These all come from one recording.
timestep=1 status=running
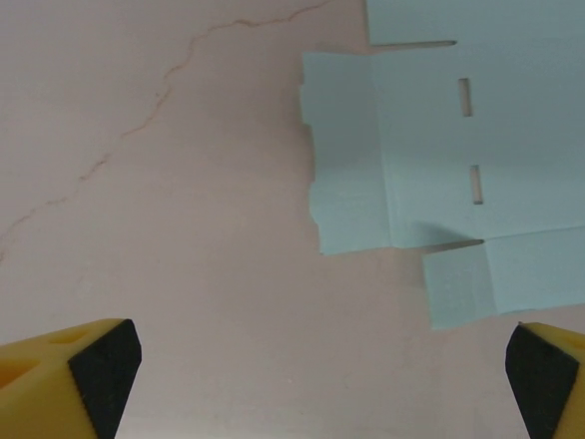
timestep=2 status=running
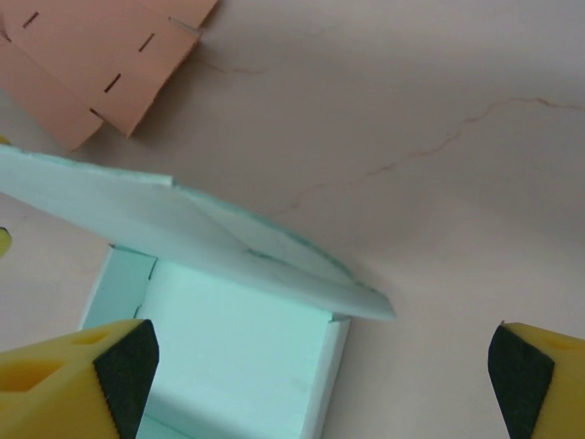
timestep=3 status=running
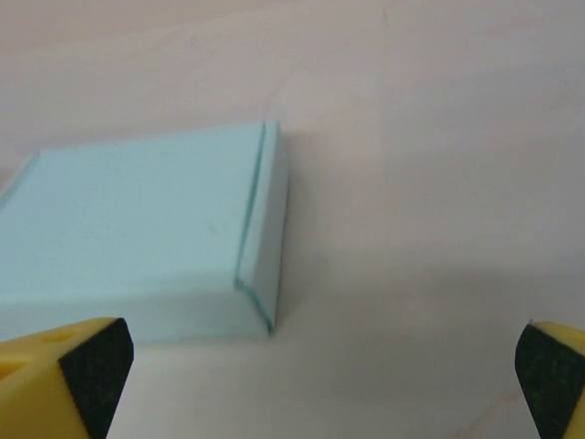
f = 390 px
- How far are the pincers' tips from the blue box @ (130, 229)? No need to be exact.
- ~125 mm.
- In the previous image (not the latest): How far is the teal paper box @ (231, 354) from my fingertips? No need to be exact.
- ~174 mm.
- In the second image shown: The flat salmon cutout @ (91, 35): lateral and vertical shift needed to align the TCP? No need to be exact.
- 214 mm left, 46 mm up.
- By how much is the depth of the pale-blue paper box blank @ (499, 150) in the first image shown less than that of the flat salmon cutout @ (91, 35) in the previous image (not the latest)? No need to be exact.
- 158 mm.
